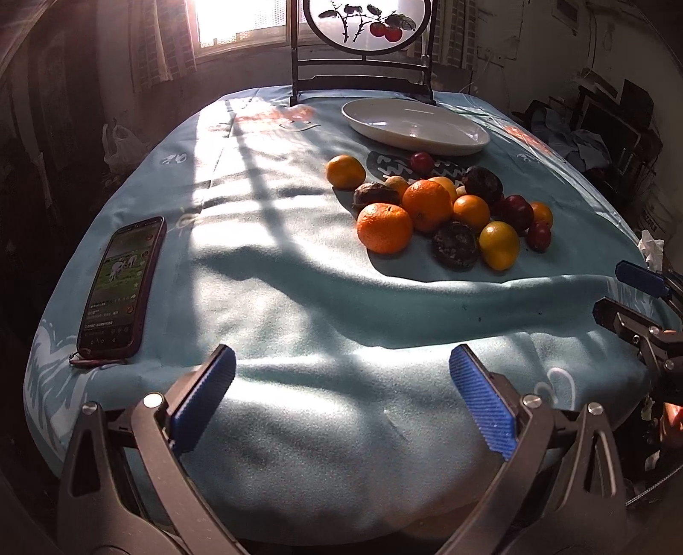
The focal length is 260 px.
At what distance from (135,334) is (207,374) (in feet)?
0.41

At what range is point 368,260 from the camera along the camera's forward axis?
0.684ft

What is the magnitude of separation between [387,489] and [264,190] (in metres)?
0.28

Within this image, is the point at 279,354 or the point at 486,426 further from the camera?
the point at 279,354

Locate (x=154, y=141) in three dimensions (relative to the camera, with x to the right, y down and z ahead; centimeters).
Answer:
(-103.9, -72.2, 105.3)

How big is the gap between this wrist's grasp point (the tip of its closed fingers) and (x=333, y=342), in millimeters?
34

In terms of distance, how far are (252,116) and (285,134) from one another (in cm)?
12.4

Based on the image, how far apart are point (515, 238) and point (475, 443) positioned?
0.550 ft

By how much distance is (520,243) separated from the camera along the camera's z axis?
22.8cm

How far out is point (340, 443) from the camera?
108 millimetres

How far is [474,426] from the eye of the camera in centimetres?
10.5

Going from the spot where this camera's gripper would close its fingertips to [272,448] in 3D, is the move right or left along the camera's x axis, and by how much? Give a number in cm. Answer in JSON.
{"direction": "left", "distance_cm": 3.4}

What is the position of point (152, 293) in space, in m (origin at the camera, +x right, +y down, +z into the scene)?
(-0.162, 0.019, 0.181)

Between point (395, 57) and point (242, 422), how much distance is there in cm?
140.3

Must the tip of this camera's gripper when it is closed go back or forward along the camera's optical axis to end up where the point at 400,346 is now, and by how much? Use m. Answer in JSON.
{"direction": "forward", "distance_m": 0.028}

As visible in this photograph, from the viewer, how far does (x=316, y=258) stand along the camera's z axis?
0.19m

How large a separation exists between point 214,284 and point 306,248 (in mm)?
81

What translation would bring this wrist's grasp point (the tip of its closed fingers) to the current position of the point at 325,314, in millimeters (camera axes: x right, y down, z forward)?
(-11, -5, 44)

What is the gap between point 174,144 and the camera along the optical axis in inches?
14.00

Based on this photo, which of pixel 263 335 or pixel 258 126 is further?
pixel 258 126

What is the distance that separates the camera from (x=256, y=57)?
0.87 metres

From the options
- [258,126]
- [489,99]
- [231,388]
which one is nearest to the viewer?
[231,388]

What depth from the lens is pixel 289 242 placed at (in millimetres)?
217

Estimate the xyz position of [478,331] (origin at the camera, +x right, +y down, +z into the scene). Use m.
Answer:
(0.096, 0.042, 0.162)

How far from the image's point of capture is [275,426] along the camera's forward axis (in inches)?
4.44

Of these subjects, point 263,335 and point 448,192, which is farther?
point 448,192

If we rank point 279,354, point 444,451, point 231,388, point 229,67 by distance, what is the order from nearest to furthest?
point 444,451 → point 231,388 → point 279,354 → point 229,67
